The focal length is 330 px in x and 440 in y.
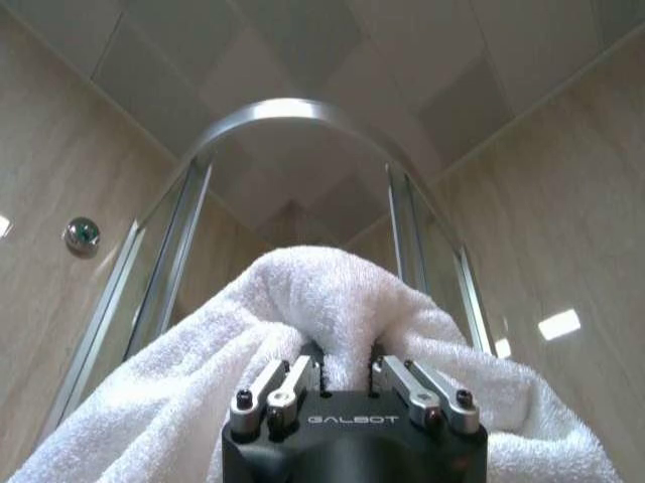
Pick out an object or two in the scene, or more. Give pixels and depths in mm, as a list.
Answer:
- wall tiles [559,323]: 933 mm

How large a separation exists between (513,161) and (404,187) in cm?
57.2

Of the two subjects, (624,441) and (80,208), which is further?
(80,208)

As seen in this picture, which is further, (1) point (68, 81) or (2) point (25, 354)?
(1) point (68, 81)

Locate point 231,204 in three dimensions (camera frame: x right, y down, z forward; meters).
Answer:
(-0.461, -0.153, 1.605)

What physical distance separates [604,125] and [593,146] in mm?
60

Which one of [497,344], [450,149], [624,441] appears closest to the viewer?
[624,441]

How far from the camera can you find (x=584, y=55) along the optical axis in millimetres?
1176

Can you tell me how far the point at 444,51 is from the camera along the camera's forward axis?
119.7cm

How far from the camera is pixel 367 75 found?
1263mm

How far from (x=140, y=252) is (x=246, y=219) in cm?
58.6

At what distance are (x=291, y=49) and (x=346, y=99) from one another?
0.839 feet

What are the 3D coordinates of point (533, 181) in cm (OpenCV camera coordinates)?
(74.2, -17.2, 115.0)

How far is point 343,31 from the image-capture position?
3.854ft

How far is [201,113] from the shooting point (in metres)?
1.370

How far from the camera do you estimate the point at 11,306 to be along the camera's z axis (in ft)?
2.901

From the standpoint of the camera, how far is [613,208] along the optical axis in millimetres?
939

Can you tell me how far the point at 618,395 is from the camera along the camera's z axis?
2.583 ft
